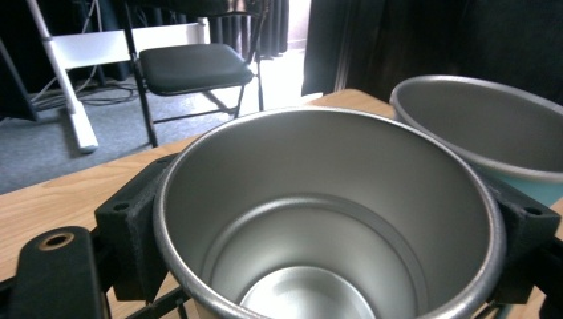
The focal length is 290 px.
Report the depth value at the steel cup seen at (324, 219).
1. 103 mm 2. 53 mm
1

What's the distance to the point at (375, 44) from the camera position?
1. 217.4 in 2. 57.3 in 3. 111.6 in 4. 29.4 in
2

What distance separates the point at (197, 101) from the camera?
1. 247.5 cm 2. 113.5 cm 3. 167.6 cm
3

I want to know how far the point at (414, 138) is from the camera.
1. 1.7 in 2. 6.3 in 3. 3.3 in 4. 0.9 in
3

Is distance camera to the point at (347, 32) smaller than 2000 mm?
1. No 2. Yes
2

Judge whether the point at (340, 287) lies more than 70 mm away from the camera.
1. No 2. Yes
2

